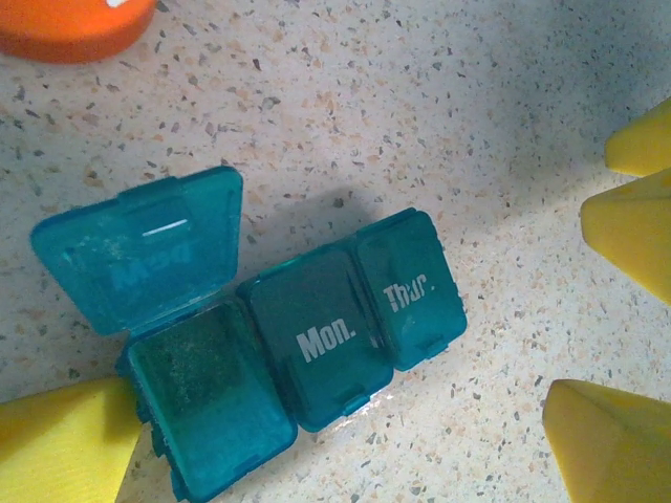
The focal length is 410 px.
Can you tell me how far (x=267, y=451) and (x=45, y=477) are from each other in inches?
1.65

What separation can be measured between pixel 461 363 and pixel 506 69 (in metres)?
0.123

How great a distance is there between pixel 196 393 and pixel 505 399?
4.70 inches

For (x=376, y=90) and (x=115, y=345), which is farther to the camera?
(x=376, y=90)

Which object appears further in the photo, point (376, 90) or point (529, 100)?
point (529, 100)

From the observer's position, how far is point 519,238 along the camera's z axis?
6.52 inches

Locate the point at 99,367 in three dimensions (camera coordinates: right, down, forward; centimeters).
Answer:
(-5.7, 2.8, 9.7)

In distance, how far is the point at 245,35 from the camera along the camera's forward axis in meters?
0.121

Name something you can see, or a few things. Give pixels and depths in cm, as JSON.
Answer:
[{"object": "containers", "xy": [316, 347], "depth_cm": 9.9}]

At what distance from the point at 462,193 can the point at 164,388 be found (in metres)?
0.120

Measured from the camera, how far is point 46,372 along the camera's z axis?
0.304ft

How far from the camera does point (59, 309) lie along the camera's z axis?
95mm

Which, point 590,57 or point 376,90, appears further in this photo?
point 590,57

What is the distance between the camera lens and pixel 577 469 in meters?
0.081

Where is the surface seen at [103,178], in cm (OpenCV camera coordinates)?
(-5.8, -1.8, 10.1)

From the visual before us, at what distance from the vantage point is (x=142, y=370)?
0.081 m

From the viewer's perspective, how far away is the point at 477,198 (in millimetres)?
157

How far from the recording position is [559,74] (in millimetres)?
187
